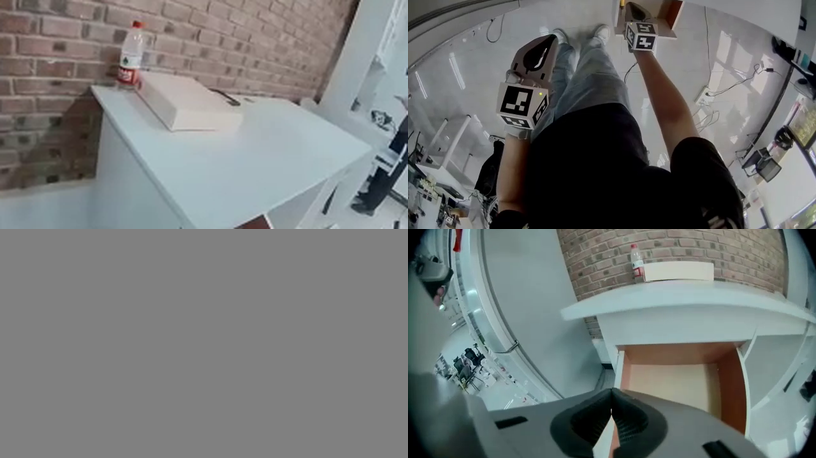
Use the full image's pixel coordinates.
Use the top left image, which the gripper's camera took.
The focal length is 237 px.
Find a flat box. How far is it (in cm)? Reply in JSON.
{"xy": [185, 103], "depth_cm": 64.5}
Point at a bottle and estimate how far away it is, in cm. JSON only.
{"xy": [135, 52], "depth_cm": 70.6}
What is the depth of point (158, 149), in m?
0.524
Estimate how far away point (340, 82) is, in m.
1.709
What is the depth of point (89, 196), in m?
0.896
